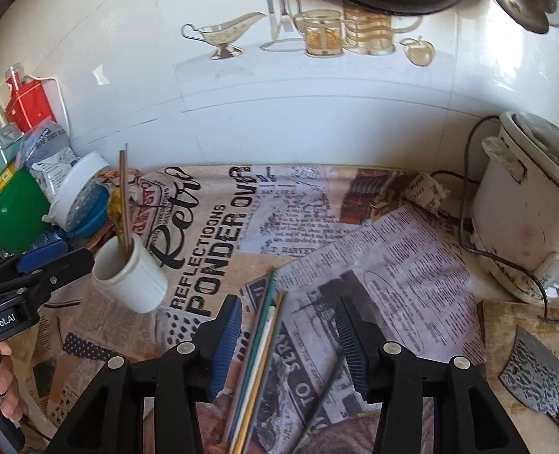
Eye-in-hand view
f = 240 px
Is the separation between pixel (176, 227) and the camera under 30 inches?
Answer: yes
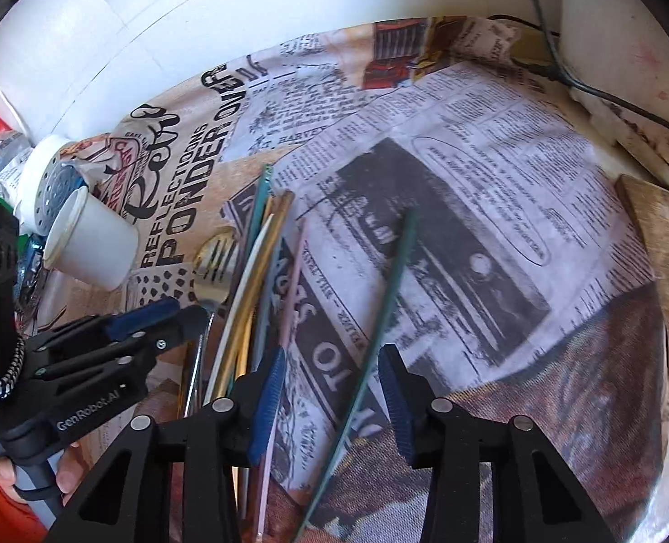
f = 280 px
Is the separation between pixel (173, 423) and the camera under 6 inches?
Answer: yes
